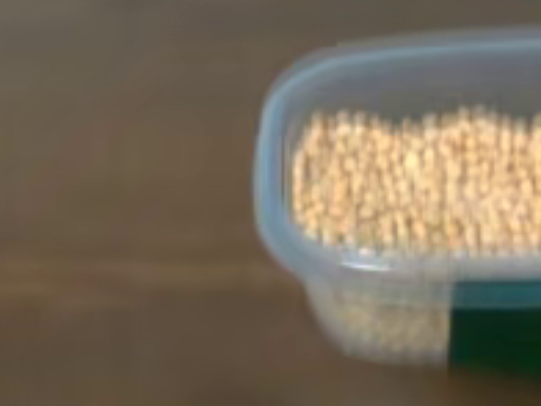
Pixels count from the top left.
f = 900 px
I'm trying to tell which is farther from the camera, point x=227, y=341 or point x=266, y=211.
point x=227, y=341
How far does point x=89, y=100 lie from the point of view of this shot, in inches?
18.9
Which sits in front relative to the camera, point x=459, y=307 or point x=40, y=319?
point x=459, y=307
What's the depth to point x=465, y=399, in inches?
13.0
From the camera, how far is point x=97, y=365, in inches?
13.8
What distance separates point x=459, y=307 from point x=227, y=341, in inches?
4.0
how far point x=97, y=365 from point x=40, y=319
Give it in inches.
1.5
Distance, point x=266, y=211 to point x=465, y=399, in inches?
3.9
